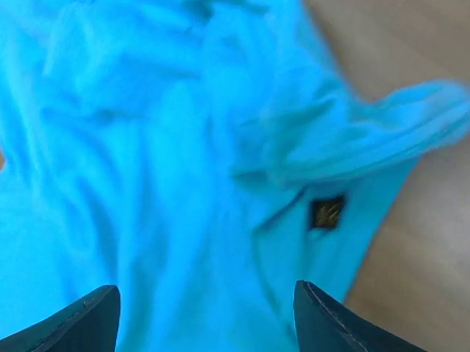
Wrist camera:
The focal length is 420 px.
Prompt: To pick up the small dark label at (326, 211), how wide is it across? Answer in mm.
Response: 15 millimeters.

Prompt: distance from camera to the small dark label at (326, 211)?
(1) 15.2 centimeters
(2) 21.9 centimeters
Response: 2

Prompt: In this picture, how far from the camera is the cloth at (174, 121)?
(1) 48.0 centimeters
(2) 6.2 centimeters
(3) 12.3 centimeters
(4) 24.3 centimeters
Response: 4

